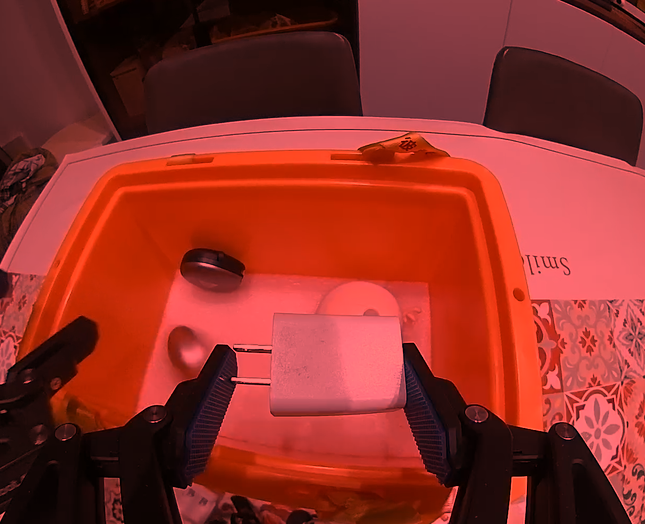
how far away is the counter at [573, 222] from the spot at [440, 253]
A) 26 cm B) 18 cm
A)
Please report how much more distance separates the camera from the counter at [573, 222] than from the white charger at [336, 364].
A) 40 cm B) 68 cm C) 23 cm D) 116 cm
C)
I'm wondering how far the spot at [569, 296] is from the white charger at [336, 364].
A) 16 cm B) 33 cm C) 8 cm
B)
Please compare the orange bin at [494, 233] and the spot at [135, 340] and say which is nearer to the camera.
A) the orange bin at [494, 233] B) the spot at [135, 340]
A)
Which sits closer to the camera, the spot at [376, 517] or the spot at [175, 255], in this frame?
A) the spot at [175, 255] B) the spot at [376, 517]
B)
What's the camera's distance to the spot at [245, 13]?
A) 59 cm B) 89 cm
B)
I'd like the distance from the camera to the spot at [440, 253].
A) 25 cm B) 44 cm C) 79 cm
A)
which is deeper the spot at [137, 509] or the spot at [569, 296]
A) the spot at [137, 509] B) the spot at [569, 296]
B)
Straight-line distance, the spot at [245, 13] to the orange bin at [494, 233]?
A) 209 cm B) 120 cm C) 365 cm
B)
